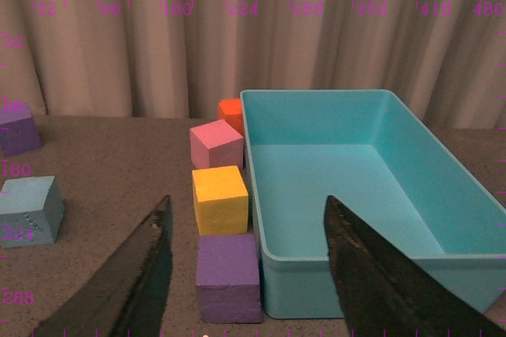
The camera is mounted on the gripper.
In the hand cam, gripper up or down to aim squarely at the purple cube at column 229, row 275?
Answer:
In this camera frame, the fingers aim at the purple cube at column 229, row 275 once they move down.
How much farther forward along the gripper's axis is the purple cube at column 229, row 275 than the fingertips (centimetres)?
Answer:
Only counting the approach direction, the purple cube at column 229, row 275 is forward of the fingertip plane by 14.6 cm.
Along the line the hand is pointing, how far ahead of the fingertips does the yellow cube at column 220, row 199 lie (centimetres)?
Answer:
The approach depth from the fingertips to the yellow cube at column 220, row 199 is about 24.6 cm.
